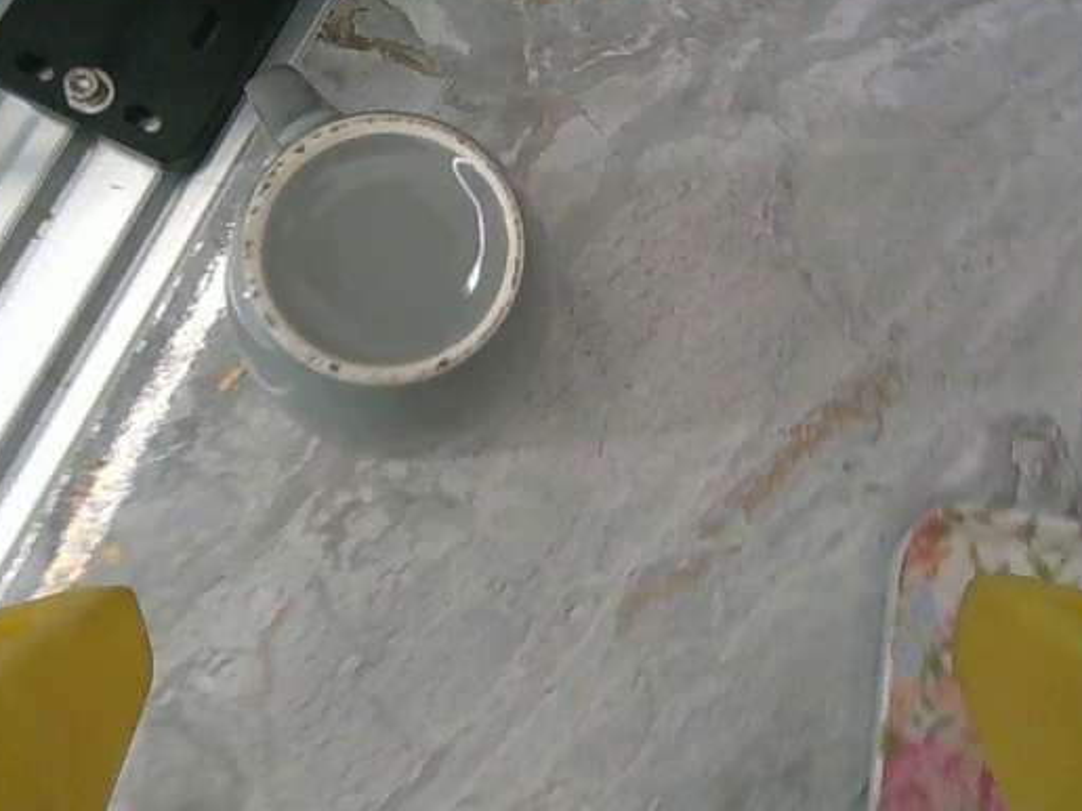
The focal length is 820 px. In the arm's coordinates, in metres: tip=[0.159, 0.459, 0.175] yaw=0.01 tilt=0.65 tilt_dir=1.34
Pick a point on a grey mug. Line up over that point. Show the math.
Grey mug: at (387, 269)
Spot straight below the gripper: (458, 527)
Offset right in the image: about -0.019 m
Offset up in the image: about 0.053 m
Image right, in the arm's axes = (cos(yaw), sin(yaw)) = (cos(0.01), sin(0.01)) = (1.000, 0.010)
Image up, in the arm's axes = (-sin(yaw), cos(yaw)) = (-0.010, 1.000)
Move = offset right * image right + offset up * image up = -0.019 * (1.000, 0.010) + 0.053 * (-0.010, 1.000) = (-0.020, 0.053) m
Target = tip + move = (0.159, 0.459) + (-0.020, 0.053) = (0.139, 0.512) m
Length of the move = sqrt((-0.020)^2 + 0.053^2) = 0.057 m
Lined up already (within 0.02 m)? 0.057 >= 0.02, so no
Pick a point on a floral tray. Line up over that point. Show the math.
Floral tray: at (929, 767)
Spot straight below the gripper: (458, 527)
Offset right in the image: about 0.141 m
Offset up in the image: about -0.075 m
Image right, in the arm's axes = (cos(yaw), sin(yaw)) = (cos(0.01), sin(0.01)) = (1.000, 0.010)
Image up, in the arm's axes = (-sin(yaw), cos(yaw)) = (-0.010, 1.000)
Move = offset right * image right + offset up * image up = 0.141 * (1.000, 0.010) + (-0.075) * (-0.010, 1.000) = (0.142, -0.074) m
Target = tip + move = (0.159, 0.459) + (0.142, -0.074) = (0.301, 0.385) m
Length of the move = sqrt(0.142^2 + (-0.074)^2) = 0.160 m
Lined up already (within 0.02 m)? 0.160 >= 0.02, so no
